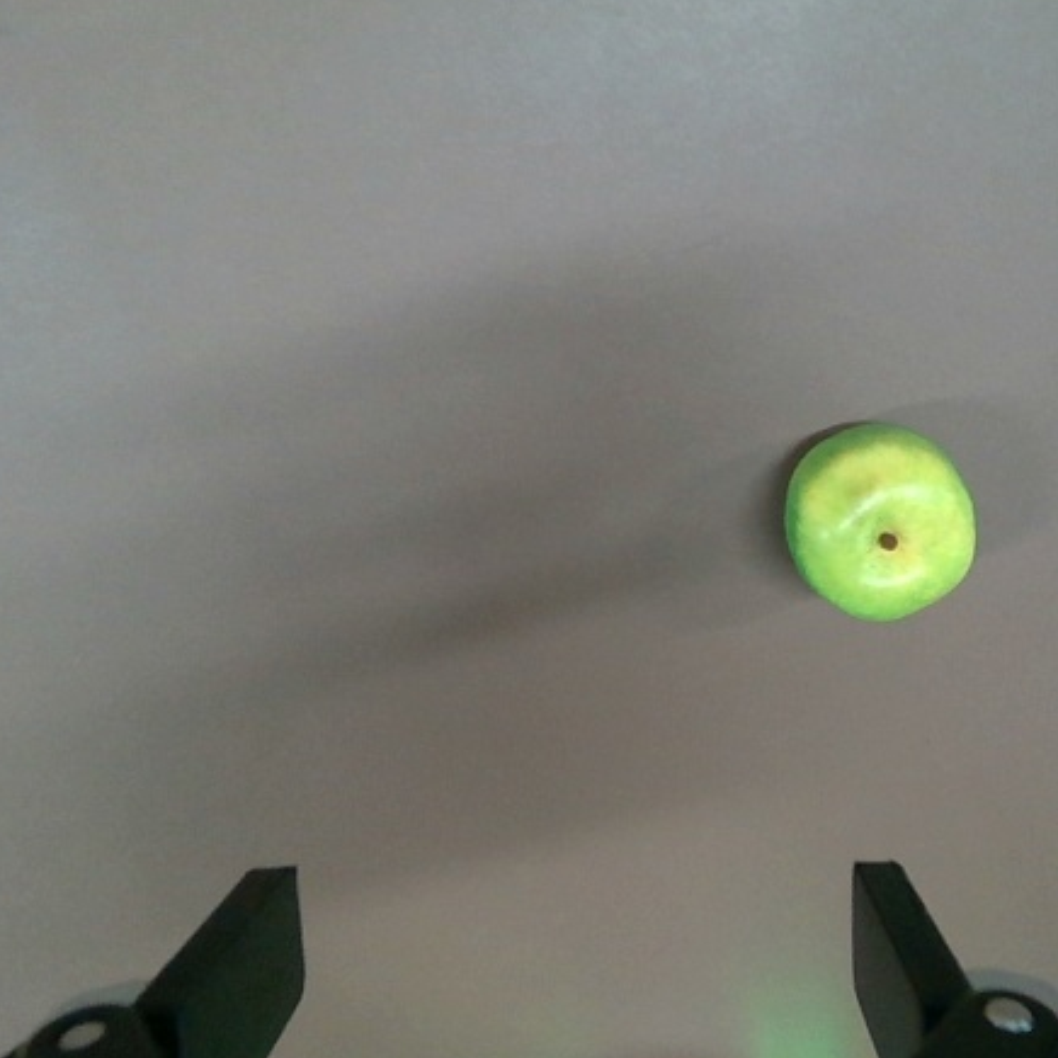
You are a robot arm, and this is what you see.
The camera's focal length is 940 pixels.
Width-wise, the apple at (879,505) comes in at 74 mm.
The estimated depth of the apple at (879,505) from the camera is 377 mm.
